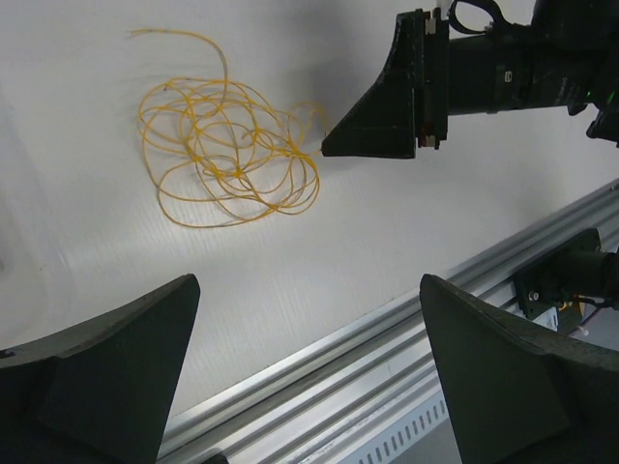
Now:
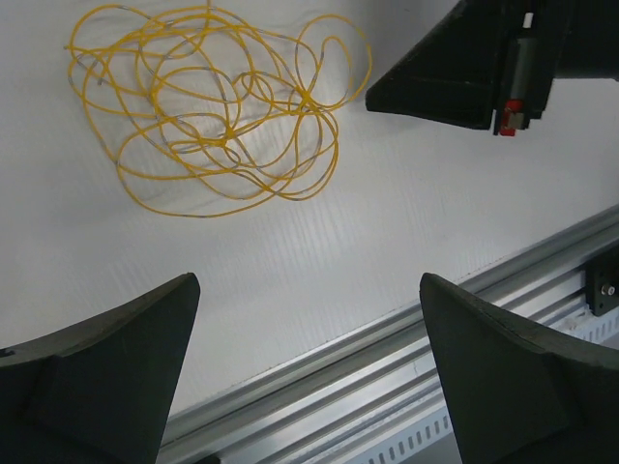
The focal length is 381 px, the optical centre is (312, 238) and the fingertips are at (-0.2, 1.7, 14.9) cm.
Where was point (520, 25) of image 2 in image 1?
[421, 84]
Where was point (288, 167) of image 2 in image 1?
[284, 195]
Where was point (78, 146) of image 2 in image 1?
[133, 174]
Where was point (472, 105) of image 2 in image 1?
[400, 142]
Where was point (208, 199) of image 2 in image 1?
[223, 217]
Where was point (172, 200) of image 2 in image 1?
[196, 217]
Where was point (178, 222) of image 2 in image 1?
[197, 233]
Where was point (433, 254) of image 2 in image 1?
[391, 267]
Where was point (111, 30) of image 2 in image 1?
[166, 96]
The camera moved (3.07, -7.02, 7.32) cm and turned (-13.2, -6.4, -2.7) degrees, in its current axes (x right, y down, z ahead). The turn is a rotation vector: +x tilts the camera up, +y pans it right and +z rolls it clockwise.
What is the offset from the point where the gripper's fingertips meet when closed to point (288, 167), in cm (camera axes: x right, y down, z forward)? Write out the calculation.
Match in image 1: (284, 195)
Lens distortion: small
With the camera's turn undone = (284, 195) rotated by (13.2, 6.4, 2.7) degrees = (331, 102)
Disparity in y = 102 - 167 = -65 px
Pixels from centre = 102 - 238 = -136 px
Depth = (focal length · move down - pixels from centre · move ahead) / disparity = (381 · (-7.02) - (-136) · 7.32) / (-65) = (-2674.62 - (-995.52)) / (-65) = -1679.1 / (-65) = 25.8 cm
Right of the camera = (x - centre x) · depth / focal length = (288 - 312) · 25.8 / 381 = -1.6 cm
Down from the camera = (y - centre y) · depth / focal length = (167 - 238) · 25.8 / 381 = -4.8 cm
From the fingertips = (right, down, depth) - fingertips = (-1.6, -4.8, 25.8) - (-0.2, 1.7, 14.9) = (-1.4, -6.5, 10.9) cm
Between the fingers? no
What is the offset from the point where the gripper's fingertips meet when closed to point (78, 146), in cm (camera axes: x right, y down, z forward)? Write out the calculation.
Match in image 1: (133, 174)
Lens distortion: small
With the camera's turn undone = (133, 174) rotated by (13.2, 6.4, 2.7) degrees = (178, 76)
Disparity in x = 178 - 78 = 100 px
Pixels from centre = 178 - 312 = -134 px
Depth = (focal length · move right - pixels from centre · move ahead) / disparity = (381 · 3.07 - (-134) · 7.32) / 100 = (1169.67 - (-980.88)) / 100 = 2150.55 / 100 = 21.5 cm
Right of the camera = (x - centre x) · depth / focal length = (78 - 312) · 21.5 / 381 = -13.2 cm
Down from the camera = (y - centre y) · depth / focal length = (146 - 238) · 21.5 / 381 = -5.2 cm
From the fingertips = (right, down, depth) - fingertips = (-13.2, -5.2, 21.5) - (-0.2, 1.7, 14.9) = (-13.0, -6.9, 6.6) cm
Between the fingers? no
